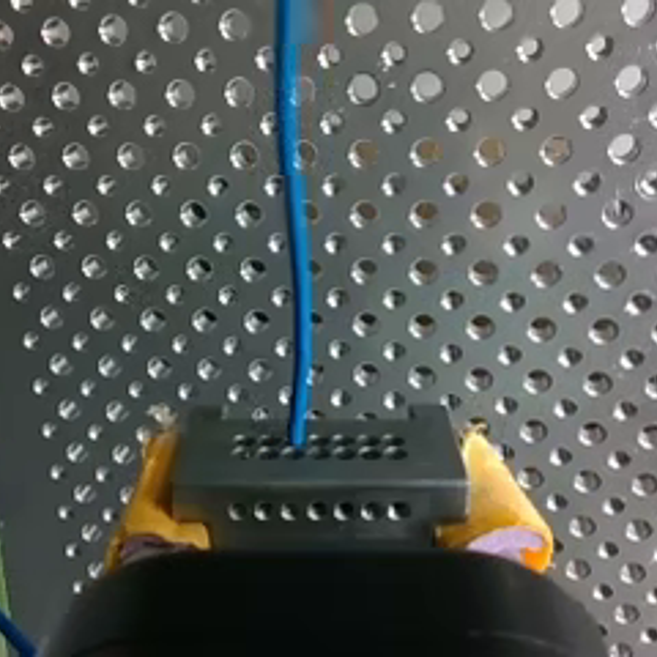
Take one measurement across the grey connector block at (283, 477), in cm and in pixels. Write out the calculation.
True span: about 4.1 cm
Endpoints: (173, 477), (464, 477)
Apparent span = 464 - 173 = 291 px
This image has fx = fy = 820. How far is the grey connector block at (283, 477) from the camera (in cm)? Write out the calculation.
Depth = focal length * true span / apparent span = 820 * 4.1 / 291 = 11.6 cm
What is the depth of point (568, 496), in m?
0.309
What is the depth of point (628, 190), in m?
0.259
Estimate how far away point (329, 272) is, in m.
0.288
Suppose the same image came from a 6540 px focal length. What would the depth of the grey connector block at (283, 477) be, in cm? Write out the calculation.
Depth = focal length * true span / apparent span = 6540 * 4.1 / 291 = 92.1 cm
